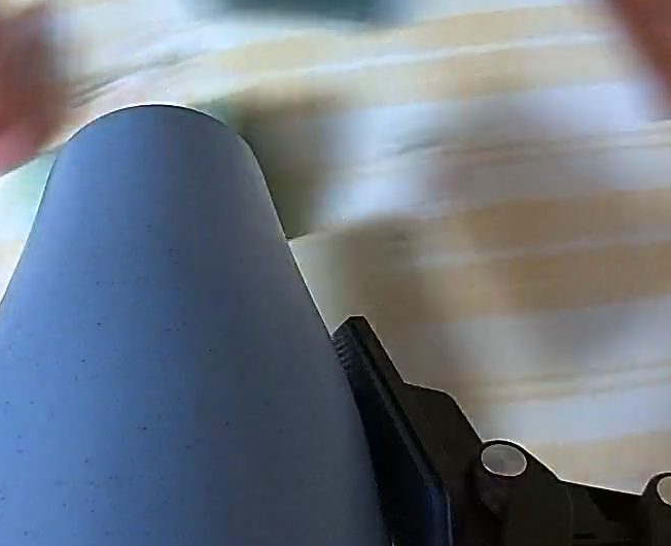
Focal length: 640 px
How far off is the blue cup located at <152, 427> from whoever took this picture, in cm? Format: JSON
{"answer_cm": 7.4}
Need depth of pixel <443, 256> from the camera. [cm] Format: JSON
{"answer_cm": 27.7}
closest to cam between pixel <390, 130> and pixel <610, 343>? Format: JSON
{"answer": "pixel <610, 343>"}
